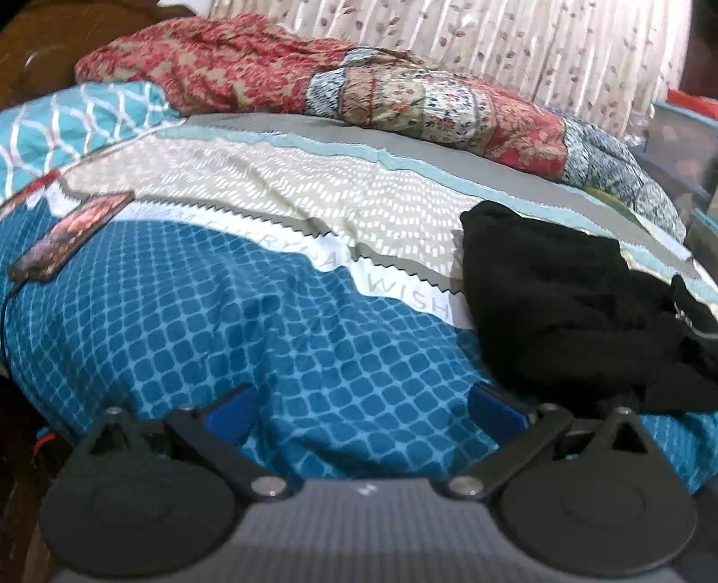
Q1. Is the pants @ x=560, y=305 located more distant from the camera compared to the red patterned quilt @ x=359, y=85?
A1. No.

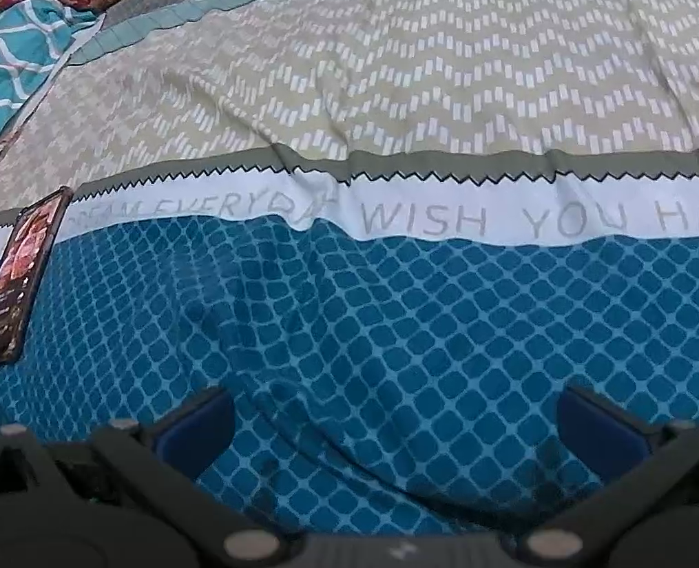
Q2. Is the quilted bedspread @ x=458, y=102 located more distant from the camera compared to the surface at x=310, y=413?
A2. Yes.

